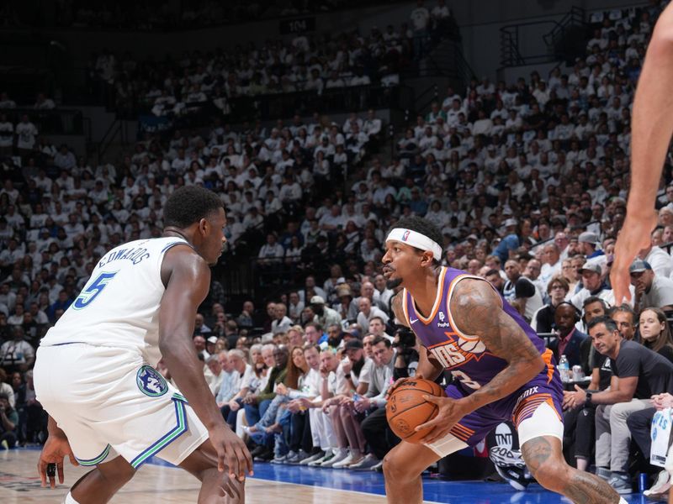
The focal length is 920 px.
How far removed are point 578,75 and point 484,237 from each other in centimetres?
520

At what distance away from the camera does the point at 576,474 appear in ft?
13.7

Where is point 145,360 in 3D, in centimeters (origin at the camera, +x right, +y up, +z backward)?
(-75, -43, -362)

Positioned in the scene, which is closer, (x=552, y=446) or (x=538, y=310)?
(x=552, y=446)

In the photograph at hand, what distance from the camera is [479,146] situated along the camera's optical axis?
17031 mm

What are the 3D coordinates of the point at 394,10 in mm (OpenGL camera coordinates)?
(1473, 6094, -23172)

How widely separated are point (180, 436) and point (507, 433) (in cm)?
494

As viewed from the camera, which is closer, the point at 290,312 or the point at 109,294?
the point at 109,294

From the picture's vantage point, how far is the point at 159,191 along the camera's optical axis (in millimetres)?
19766

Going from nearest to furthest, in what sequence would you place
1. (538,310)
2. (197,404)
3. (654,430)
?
(197,404)
(654,430)
(538,310)

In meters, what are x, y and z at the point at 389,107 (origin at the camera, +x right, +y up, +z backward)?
(1.16, 3.21, -20.36)

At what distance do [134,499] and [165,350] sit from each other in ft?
16.3

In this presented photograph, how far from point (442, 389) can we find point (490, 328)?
422 mm

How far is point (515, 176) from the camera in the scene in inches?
604

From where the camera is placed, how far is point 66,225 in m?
18.9

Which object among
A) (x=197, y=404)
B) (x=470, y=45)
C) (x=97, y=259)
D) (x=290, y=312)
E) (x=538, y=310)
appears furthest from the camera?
(x=470, y=45)

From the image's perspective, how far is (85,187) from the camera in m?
20.6

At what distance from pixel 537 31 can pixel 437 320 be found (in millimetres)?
17603

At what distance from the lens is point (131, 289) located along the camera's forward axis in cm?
357

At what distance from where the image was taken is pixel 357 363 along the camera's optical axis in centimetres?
984

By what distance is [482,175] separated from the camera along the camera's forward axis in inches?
650

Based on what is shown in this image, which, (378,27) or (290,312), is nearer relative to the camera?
(290,312)

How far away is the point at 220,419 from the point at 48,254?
1560 cm
